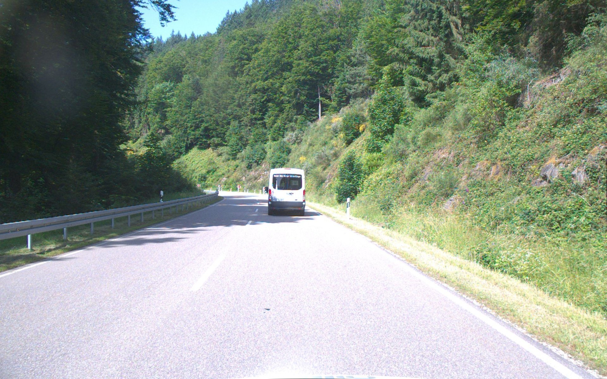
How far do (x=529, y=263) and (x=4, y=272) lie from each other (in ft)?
32.6

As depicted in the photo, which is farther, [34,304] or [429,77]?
[429,77]

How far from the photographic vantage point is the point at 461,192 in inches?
819

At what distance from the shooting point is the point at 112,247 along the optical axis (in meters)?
13.3

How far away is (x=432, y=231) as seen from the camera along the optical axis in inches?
642

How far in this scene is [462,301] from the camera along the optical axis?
7.05m

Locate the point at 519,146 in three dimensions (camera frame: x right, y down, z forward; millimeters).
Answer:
(8818, -1593, 21301)

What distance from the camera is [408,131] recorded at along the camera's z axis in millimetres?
43668

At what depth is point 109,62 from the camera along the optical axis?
2005 centimetres

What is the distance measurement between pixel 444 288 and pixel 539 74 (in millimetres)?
19771

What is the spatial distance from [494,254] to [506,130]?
43.2 feet

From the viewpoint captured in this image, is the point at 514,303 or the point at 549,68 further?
the point at 549,68

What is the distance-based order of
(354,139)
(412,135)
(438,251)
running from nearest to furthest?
(438,251)
(412,135)
(354,139)

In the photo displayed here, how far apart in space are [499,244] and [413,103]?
37.5 m

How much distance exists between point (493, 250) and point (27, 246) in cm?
1098

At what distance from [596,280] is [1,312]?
8.36 m

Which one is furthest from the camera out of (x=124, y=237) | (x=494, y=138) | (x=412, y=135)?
(x=412, y=135)

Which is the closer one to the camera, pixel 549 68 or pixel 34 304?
pixel 34 304

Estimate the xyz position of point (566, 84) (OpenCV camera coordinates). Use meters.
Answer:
(10.82, -4.09, 21.42)

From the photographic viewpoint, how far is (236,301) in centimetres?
696

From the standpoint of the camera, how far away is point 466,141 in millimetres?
26255

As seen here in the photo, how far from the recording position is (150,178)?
5004 centimetres

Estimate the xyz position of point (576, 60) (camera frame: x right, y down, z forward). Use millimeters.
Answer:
(10698, -4812, 20376)
